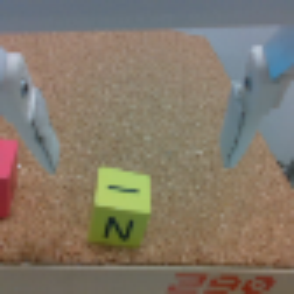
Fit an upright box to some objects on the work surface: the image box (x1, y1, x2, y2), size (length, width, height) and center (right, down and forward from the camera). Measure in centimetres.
yellow-green cube: [88, 168, 150, 248], [7.3, 3.6, 3.5], [-1.8, 2.8, 25.5] cm

